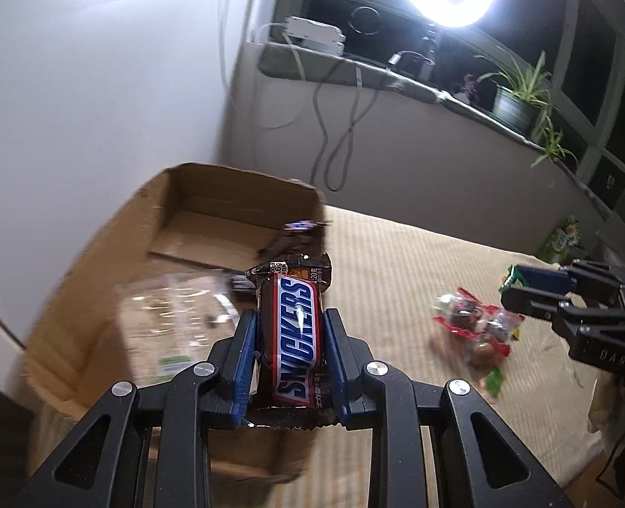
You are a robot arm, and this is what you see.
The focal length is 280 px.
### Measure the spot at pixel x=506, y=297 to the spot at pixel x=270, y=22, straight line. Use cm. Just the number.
85.8

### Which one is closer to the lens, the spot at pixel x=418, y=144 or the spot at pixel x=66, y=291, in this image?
spot at pixel x=66, y=291

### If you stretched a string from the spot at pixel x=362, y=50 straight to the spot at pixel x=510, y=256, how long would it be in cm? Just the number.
169.4

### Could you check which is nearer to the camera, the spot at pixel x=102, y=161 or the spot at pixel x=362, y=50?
spot at pixel x=102, y=161

